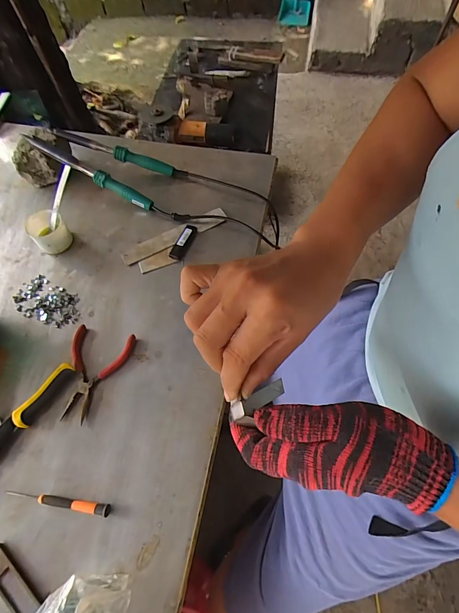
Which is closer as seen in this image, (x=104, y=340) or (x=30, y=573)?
(x=30, y=573)

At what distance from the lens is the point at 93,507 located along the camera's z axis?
17.37 inches

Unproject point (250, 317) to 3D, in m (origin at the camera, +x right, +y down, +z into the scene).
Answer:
(0.015, 0.008, 0.232)

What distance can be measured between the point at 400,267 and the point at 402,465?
0.568 ft

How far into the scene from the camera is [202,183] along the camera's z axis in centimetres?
72.6

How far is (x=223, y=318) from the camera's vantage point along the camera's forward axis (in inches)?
9.37

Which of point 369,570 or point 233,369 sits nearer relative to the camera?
point 233,369

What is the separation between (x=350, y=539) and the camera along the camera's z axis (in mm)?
413

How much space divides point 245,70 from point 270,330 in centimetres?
132.0

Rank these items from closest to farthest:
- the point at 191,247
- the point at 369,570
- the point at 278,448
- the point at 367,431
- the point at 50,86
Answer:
the point at 367,431, the point at 278,448, the point at 369,570, the point at 191,247, the point at 50,86

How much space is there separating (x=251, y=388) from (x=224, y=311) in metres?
0.069

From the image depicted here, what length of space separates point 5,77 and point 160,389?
5.147ft

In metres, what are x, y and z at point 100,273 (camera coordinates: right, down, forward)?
(-0.239, -0.061, 0.627)

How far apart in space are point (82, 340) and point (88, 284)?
0.373ft

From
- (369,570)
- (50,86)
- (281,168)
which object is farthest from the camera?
(281,168)

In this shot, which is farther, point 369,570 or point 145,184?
point 145,184

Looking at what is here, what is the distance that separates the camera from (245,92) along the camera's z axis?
1113 mm

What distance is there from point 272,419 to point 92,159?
76.6 centimetres

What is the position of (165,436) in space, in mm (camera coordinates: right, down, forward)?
(-92, 188, 488)

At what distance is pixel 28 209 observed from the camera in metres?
0.706

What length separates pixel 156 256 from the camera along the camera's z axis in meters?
0.635

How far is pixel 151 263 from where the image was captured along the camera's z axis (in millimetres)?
628

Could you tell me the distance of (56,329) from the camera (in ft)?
1.879
